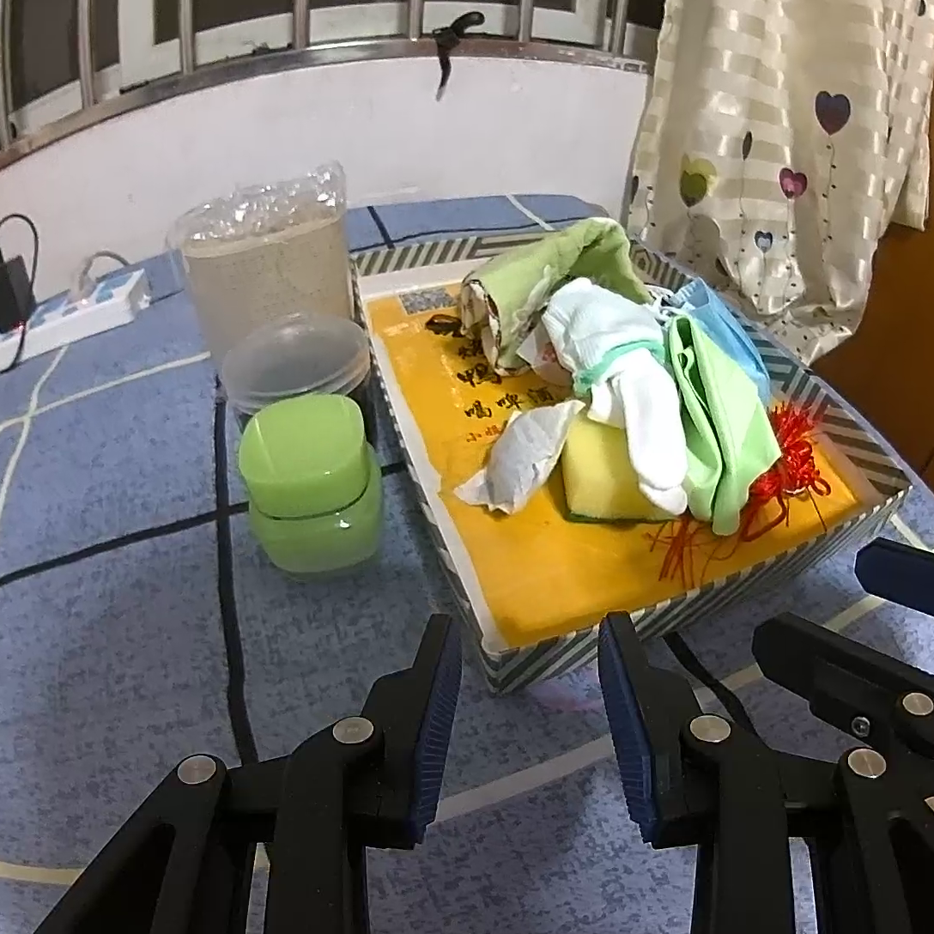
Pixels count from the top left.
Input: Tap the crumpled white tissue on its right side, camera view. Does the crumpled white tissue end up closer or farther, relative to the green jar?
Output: Closer.
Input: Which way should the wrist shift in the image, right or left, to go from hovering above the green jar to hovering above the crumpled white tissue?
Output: Right.
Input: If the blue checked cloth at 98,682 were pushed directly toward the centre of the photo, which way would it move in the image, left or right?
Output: Right.
